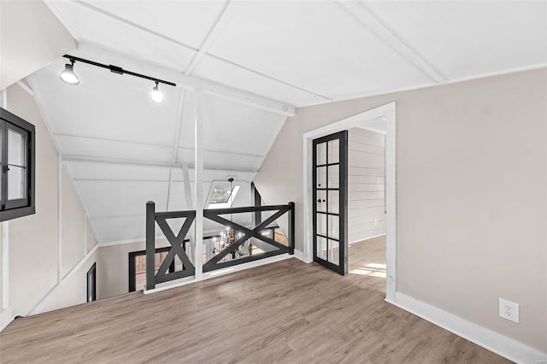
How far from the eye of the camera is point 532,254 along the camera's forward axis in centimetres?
149

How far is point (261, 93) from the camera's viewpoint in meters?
3.05

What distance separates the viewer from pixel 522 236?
5.00 ft

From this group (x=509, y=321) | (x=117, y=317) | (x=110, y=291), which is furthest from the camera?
(x=110, y=291)

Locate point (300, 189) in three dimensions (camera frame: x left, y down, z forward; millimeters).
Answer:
(-457, 123, 3582)

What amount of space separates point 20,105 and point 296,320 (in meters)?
3.48

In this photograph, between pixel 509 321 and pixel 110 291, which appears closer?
pixel 509 321

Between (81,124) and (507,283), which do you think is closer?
(507,283)

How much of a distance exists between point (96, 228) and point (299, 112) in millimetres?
4870

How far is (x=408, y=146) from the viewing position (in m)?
2.15

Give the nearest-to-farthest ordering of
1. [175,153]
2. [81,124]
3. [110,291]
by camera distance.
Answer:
[81,124] < [175,153] < [110,291]

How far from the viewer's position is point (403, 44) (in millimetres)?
1555

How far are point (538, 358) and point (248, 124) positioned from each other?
3975 mm

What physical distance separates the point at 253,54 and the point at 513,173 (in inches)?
90.4

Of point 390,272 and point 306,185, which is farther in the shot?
point 306,185

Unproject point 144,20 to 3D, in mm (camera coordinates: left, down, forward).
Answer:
(990, -1239, 1614)

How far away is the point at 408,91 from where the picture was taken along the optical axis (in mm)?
2148

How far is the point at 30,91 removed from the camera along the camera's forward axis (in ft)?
7.61

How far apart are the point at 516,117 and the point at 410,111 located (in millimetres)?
750

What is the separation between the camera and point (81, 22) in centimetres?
173

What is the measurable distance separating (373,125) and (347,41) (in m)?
3.21

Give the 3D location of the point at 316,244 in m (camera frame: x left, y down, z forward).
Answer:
(-0.70, 1.02, 3.42)

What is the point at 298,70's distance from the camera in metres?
2.20
